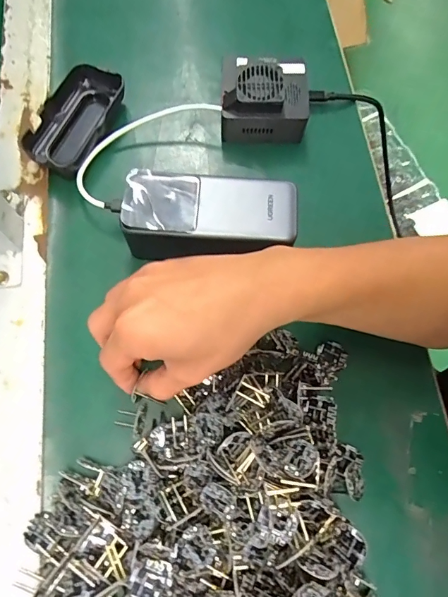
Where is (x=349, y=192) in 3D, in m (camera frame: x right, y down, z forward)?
(0.141, -0.119, 0.463)

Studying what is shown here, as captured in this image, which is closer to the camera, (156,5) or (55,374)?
(55,374)

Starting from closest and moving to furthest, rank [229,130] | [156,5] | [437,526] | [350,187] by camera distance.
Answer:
[437,526], [229,130], [350,187], [156,5]

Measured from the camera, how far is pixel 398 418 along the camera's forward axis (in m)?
0.313

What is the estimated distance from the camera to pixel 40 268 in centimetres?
33.7

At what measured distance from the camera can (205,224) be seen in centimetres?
30.5

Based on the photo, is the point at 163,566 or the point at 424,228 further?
the point at 424,228

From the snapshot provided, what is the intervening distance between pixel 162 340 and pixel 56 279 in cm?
15.3

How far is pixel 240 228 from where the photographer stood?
0.306m

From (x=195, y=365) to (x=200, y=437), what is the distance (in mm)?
63

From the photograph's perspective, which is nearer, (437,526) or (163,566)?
(163,566)

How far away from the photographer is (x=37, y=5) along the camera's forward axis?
1.385 ft

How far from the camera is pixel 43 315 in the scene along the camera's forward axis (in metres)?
0.326

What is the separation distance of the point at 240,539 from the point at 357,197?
36.6 centimetres

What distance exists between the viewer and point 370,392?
320 mm

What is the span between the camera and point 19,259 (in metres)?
0.337

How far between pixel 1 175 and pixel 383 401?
0.373m

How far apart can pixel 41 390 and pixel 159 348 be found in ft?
0.433

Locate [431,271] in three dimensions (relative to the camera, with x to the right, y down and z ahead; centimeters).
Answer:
(13.7, -1.8, 27.4)

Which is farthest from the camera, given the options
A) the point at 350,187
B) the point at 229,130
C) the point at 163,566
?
the point at 350,187

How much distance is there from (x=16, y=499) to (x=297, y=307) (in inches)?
9.14

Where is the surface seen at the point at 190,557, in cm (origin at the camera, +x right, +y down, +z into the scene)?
(-2.0, 15.4, 24.8)

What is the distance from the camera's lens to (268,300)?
23.2 cm
